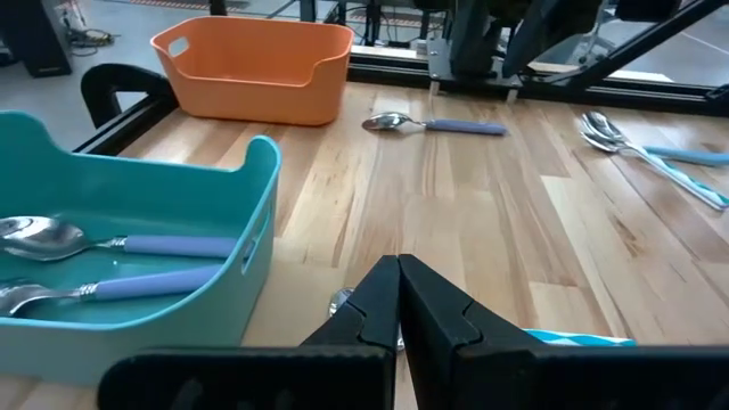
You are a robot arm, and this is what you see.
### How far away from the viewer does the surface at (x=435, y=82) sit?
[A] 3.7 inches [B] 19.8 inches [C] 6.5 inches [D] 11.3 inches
B

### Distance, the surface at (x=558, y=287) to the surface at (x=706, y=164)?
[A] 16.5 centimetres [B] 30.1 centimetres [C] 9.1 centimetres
B

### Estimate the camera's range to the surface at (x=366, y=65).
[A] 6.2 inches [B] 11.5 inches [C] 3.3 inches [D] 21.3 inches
D

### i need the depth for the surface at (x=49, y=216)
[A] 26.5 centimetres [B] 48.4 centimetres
A

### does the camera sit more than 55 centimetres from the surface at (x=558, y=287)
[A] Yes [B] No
B

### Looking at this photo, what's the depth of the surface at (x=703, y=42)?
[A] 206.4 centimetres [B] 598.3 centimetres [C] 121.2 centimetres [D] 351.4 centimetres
D

